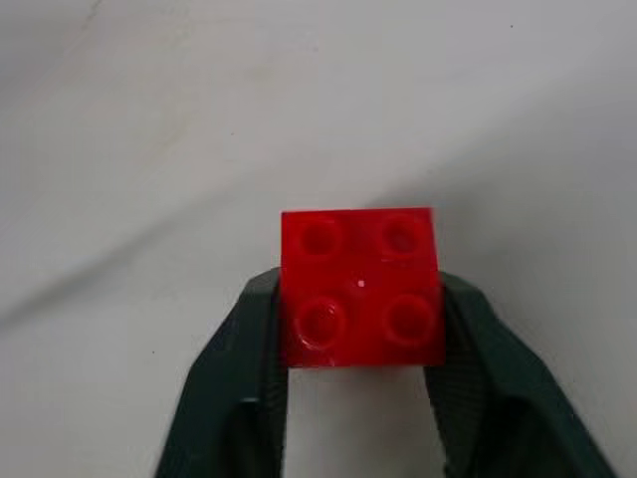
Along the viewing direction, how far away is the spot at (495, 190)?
approx. 10.7 cm
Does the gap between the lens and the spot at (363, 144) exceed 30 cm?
no
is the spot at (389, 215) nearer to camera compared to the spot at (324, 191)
yes
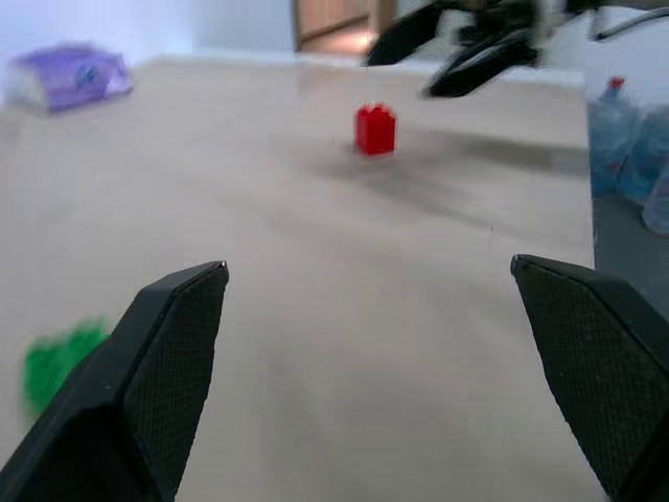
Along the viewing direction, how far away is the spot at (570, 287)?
approx. 7.8 cm
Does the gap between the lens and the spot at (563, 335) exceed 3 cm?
yes
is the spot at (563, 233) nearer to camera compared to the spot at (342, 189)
yes
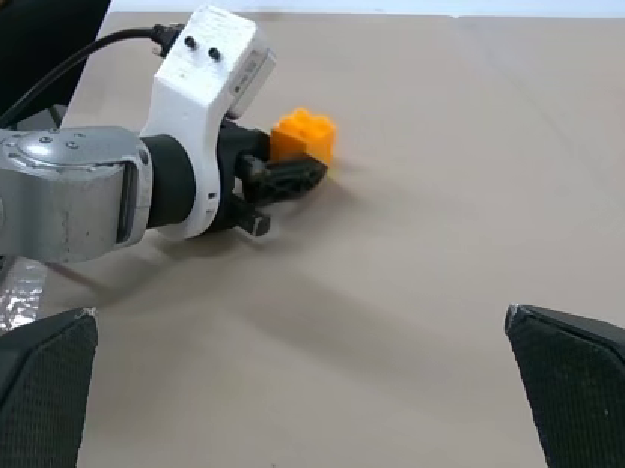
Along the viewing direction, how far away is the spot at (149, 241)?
approx. 33.2 cm
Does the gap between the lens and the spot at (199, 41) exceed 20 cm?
yes
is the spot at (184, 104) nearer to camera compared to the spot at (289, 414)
no
